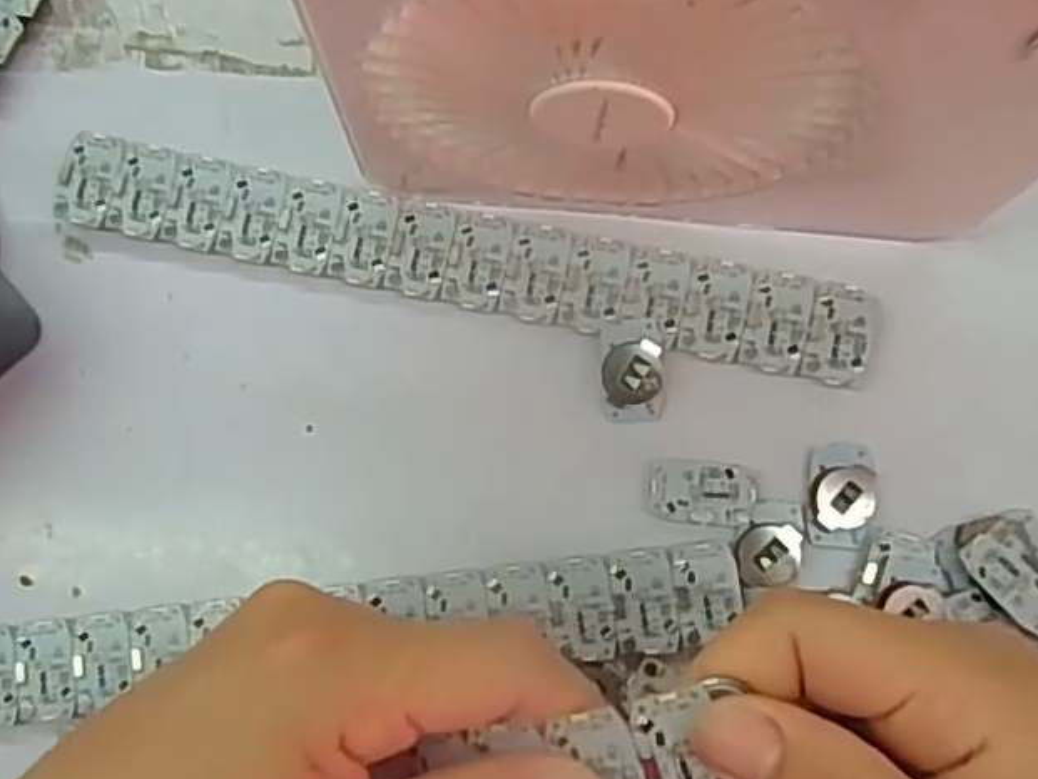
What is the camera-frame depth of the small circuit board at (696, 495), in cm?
29.0
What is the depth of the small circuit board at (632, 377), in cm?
29.5
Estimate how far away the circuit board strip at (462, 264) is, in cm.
30.3
